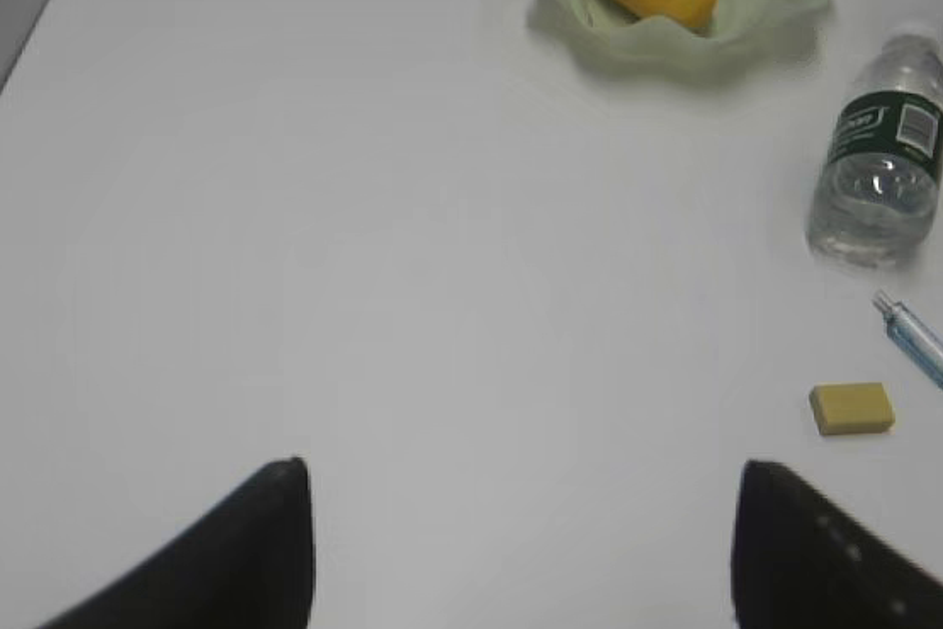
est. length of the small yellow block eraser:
3.4 cm
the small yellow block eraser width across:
2.2 cm
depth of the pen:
41.6 cm
